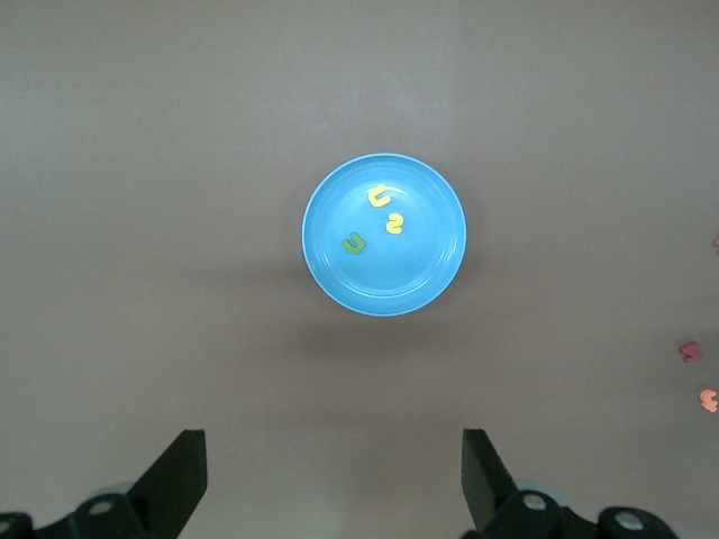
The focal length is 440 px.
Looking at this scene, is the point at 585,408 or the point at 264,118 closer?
the point at 264,118

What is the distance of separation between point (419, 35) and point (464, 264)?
0.275 m

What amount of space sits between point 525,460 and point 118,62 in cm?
73.5

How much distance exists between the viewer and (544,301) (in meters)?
0.563

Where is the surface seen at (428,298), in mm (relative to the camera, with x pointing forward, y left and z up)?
(539, -81, -29)

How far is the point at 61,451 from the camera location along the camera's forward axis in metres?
0.615

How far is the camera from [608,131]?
1.692 feet

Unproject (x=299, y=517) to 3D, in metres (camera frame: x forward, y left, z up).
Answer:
(0.639, 0.094, -0.359)

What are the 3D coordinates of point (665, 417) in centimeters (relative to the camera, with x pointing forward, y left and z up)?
(59.9, -42.0, -19.8)

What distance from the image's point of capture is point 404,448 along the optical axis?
611 mm

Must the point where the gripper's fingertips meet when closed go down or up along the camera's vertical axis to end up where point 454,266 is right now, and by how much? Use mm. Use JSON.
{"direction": "up", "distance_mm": 72}

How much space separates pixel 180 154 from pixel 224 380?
0.299 meters

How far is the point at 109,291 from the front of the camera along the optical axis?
0.564 m

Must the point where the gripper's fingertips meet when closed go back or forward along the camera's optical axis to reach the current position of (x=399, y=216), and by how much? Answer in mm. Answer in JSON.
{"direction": "forward", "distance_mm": 368}

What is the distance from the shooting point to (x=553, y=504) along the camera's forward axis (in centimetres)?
10.3

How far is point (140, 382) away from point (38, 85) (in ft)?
1.271

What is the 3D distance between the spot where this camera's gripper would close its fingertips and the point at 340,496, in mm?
534

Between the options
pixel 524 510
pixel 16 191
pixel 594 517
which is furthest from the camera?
pixel 594 517

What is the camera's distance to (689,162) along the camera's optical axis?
1.716 feet

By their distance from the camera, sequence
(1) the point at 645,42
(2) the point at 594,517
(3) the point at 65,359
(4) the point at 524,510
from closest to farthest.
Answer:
(4) the point at 524,510 < (1) the point at 645,42 < (3) the point at 65,359 < (2) the point at 594,517

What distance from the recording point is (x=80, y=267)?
557 millimetres

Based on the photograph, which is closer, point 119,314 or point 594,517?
point 119,314

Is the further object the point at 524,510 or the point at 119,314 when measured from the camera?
the point at 119,314

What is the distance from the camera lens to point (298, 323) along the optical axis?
0.572 metres

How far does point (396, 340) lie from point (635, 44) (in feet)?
1.476

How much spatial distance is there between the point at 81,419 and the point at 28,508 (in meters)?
0.169

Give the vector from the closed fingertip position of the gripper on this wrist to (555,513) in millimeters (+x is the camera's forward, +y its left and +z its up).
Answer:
(-65, -55, 7)
